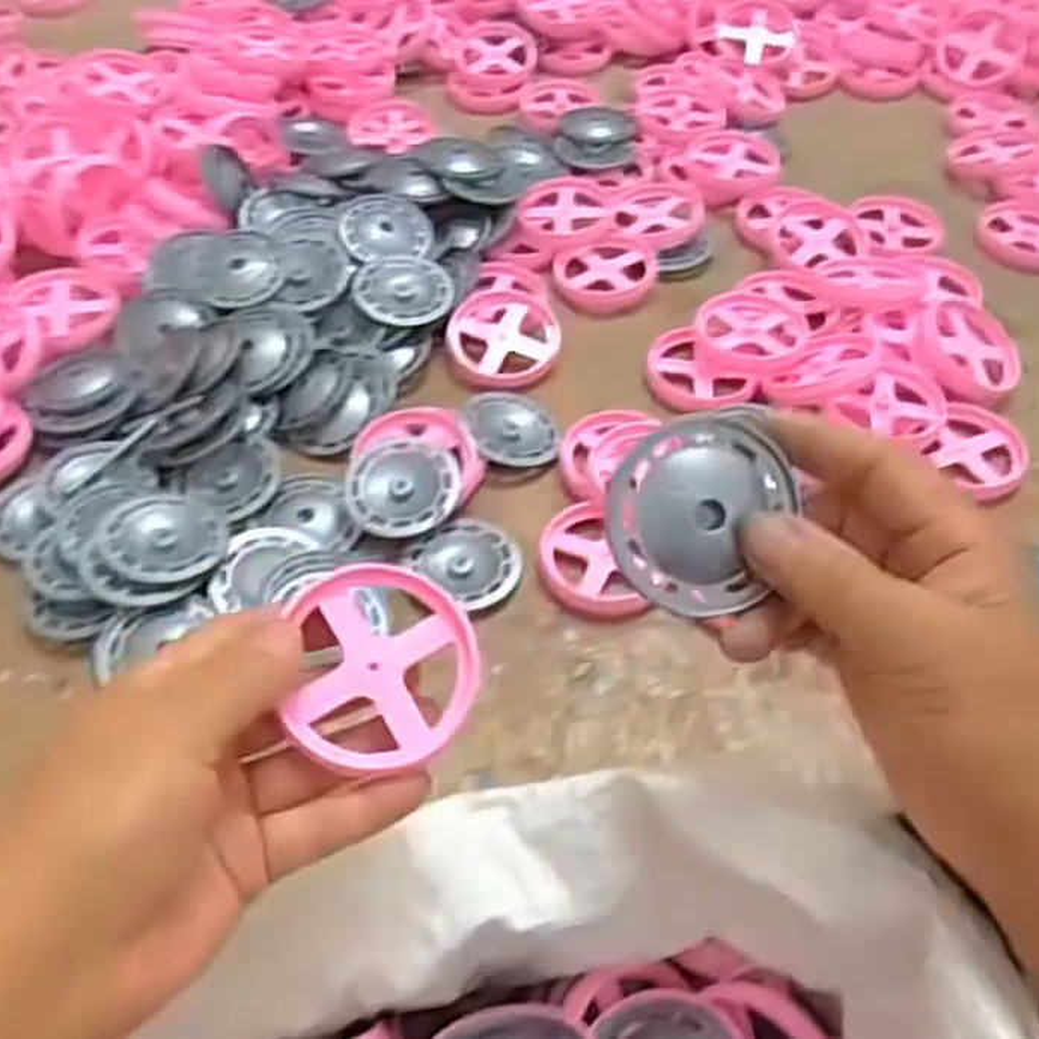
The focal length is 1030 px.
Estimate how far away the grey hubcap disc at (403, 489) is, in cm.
51.0
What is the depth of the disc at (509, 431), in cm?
55.9
